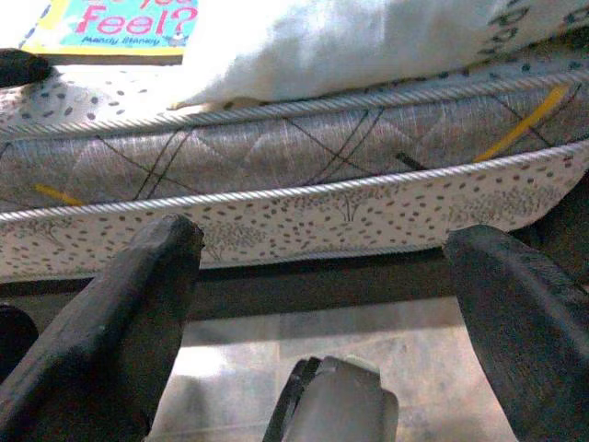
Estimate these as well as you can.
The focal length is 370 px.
depth from camera for the spot at pixel (x=481, y=191)
(1) 333 mm (2) 227 mm (3) 487 mm
1
Is it the spot at pixel (x=302, y=93) or the spot at pixel (x=106, y=276) that's farther from the camera?
(1) the spot at pixel (x=302, y=93) (2) the spot at pixel (x=106, y=276)
1
Please compute the straight-line distance between the spot at pixel (x=93, y=146) and the spot at pixel (x=481, y=191).
(1) 324 mm (2) 699 mm (3) 150 mm
1
How long would a straight line from the spot at pixel (x=109, y=55) to the spot at pixel (x=51, y=193) be?
(1) 127 mm (2) 64 mm
1
how far away is the spot at pixel (x=302, y=93) from the spot at pixel (x=443, y=167)
(1) 131 mm (2) 62 mm
1
depth from camera for the spot at pixel (x=443, y=167)
(1) 669 mm (2) 302 mm (3) 996 mm (4) 450 mm
2
Estimate the distance between the camera and the spot at pixel (x=109, y=55).
(1) 320 mm (2) 215 mm
1
How much distance separates the camera from the spot at pixel (x=51, y=193)?
(1) 308 mm (2) 504 mm
1
